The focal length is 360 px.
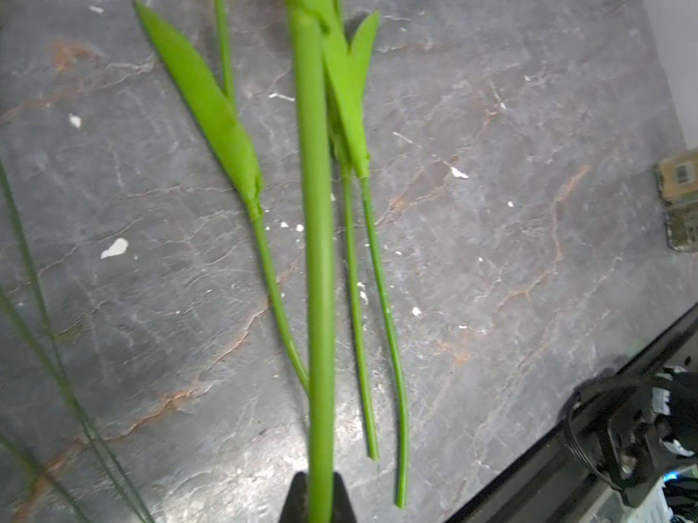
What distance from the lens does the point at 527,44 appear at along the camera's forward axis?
344 millimetres

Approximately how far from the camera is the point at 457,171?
268 millimetres

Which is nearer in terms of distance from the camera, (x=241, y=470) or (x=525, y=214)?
(x=241, y=470)

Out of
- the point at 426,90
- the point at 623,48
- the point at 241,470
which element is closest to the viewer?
the point at 241,470

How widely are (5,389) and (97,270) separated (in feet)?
0.169

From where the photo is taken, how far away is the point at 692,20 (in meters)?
0.511

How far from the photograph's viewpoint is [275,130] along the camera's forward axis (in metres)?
0.198

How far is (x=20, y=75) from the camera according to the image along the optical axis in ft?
0.464

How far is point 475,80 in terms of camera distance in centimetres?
29.7

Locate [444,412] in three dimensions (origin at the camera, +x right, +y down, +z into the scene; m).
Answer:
(0.058, 0.088, 0.225)

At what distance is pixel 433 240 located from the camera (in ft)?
0.805

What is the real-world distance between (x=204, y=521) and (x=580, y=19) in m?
0.518

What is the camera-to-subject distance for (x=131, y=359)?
0.143 metres

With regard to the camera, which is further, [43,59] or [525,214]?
[525,214]

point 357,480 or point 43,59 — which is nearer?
point 43,59

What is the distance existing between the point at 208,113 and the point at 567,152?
31.9 cm

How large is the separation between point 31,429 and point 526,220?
0.326 metres

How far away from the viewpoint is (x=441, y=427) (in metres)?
0.222

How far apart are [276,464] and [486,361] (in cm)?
15.5

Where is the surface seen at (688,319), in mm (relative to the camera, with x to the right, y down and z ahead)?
(359, 59, 413)

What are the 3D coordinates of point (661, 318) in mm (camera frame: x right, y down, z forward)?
(310, 55, 386)

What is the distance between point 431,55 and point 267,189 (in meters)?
0.170

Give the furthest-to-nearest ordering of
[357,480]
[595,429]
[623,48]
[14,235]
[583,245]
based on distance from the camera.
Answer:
1. [623,48]
2. [583,245]
3. [595,429]
4. [357,480]
5. [14,235]
